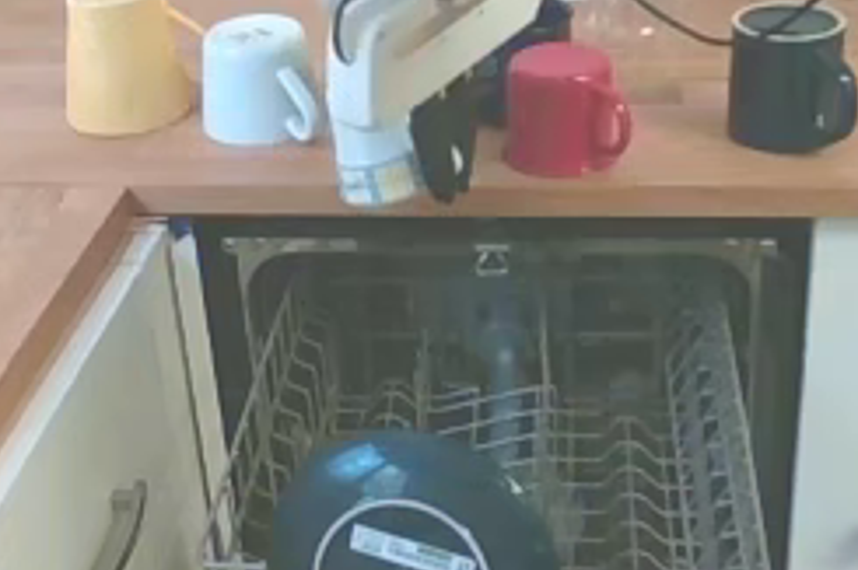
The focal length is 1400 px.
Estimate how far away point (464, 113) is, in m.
0.950
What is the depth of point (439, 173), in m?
0.958
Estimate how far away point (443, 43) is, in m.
0.896
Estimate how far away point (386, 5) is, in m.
0.846
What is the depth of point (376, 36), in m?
0.837
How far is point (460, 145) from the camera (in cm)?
95.6
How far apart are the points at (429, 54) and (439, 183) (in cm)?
11.8
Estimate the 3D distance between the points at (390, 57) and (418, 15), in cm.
3.5
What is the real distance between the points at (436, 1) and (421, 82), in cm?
5.2
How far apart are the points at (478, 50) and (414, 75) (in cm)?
7.1
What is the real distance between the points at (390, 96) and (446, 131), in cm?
8.7
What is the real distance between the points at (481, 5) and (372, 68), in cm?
11.7
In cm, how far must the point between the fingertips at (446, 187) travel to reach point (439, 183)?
1.4
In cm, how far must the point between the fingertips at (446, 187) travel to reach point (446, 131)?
5.6
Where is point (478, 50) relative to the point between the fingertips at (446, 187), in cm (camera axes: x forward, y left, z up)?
-4.6, -1.8, 9.4
